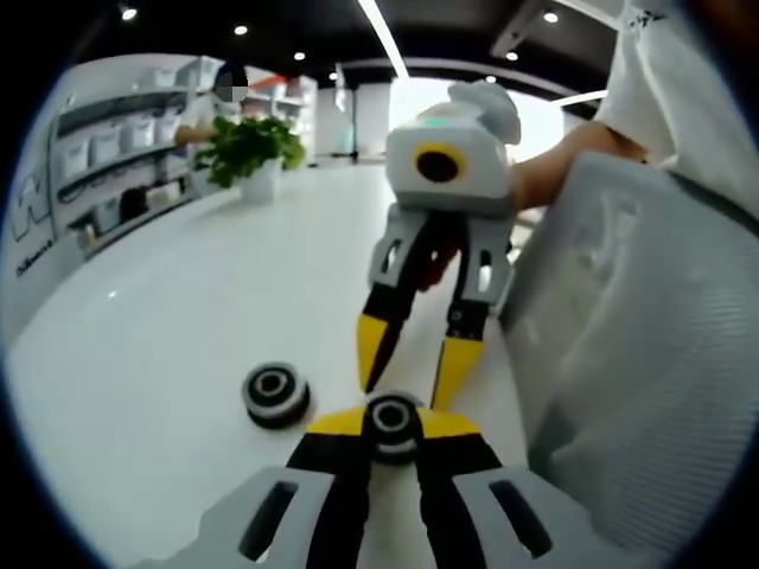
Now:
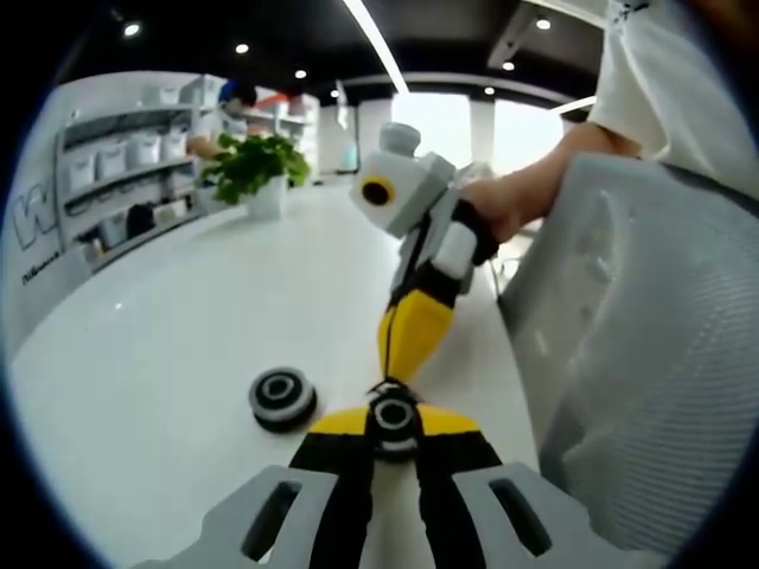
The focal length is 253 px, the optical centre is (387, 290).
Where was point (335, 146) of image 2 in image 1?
[331, 128]
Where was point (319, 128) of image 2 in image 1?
[316, 110]
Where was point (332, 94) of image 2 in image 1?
[331, 76]
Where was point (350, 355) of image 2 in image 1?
[343, 347]
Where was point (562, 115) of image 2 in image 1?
[564, 107]
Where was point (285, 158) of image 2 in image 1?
[280, 140]
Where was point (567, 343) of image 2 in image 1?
[562, 342]
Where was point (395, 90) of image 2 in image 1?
[395, 75]
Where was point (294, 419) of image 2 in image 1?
[288, 415]
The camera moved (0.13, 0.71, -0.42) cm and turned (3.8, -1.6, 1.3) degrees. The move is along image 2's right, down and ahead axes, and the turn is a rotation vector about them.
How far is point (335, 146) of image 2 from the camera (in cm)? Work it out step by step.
Same point in image 1: (331, 128)
Lens distortion: too large to triangulate
Estimated depth ≈ 438.4 cm
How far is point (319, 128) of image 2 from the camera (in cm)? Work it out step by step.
Same point in image 1: (316, 110)
Lens distortion: too large to triangulate
Estimated depth ≈ 418.1 cm
